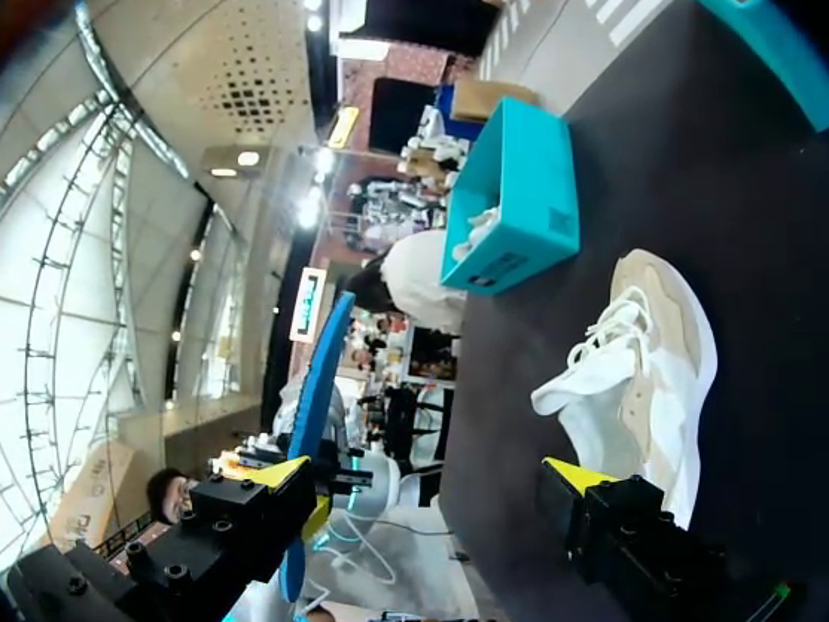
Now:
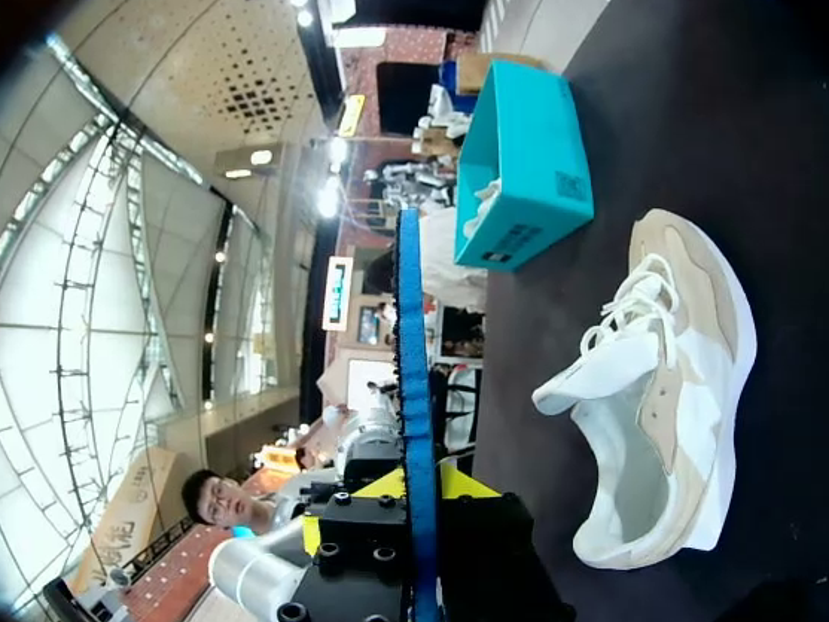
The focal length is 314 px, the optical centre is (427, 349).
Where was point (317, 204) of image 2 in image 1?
[298, 213]
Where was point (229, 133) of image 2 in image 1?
[222, 129]
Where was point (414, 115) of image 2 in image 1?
[403, 134]
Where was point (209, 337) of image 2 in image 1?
[176, 335]
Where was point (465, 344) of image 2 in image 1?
[431, 366]
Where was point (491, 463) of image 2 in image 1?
[461, 479]
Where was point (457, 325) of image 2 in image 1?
[425, 346]
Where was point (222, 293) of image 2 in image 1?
[193, 292]
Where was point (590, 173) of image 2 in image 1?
[579, 211]
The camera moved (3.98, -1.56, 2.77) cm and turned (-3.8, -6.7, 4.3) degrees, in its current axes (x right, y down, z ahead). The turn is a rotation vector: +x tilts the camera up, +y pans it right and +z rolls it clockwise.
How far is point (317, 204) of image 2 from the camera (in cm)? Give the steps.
Same point in image 1: (298, 213)
Lens distortion: too large to triangulate
Depth by eye ≈ 626.0 cm
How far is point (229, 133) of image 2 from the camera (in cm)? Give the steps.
Same point in image 1: (222, 129)
Lens distortion: too large to triangulate
Depth by eye ≈ 449.7 cm
